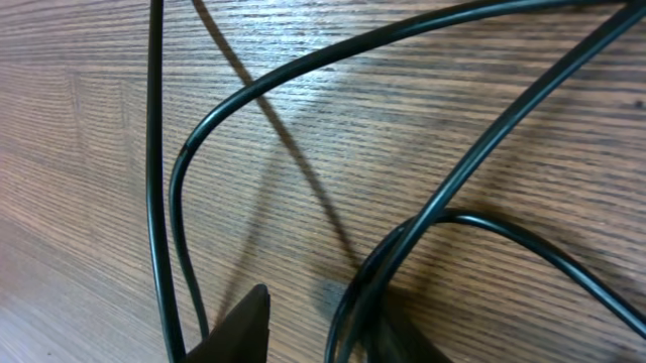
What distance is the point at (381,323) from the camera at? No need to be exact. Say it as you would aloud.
seventy-four millimetres

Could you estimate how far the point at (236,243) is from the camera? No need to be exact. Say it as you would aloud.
one hundred twenty millimetres

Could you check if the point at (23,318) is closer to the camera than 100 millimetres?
no

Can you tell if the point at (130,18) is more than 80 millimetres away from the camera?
yes

